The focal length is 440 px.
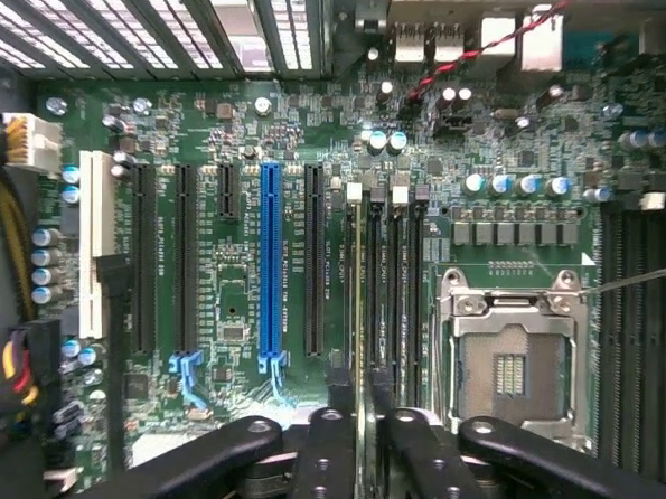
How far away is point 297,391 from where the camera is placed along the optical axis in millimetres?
214

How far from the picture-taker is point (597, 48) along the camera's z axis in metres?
0.208

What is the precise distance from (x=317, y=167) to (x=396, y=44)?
6.5cm

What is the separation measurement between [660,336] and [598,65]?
136 mm

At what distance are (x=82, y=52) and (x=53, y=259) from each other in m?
0.096

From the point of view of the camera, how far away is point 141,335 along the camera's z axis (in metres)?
0.206

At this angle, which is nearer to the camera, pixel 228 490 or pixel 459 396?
pixel 228 490

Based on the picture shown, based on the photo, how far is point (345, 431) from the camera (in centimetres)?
10.0

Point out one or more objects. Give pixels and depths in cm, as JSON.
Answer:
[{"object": "ram", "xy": [358, 299], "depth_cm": 21.0}, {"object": "CPU socket", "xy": [512, 360], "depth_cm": 21.3}]

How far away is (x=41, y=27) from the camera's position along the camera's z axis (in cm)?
16.3

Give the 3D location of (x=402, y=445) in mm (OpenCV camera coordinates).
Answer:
(15, 41, 93)

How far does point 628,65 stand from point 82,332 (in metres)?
0.281

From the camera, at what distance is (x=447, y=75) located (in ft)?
0.685

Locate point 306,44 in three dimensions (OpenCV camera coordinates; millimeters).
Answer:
(-11, -83, 176)

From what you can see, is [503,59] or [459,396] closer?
[503,59]

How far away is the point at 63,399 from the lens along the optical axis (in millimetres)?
214

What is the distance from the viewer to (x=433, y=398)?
213 mm

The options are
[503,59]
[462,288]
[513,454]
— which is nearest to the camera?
[513,454]
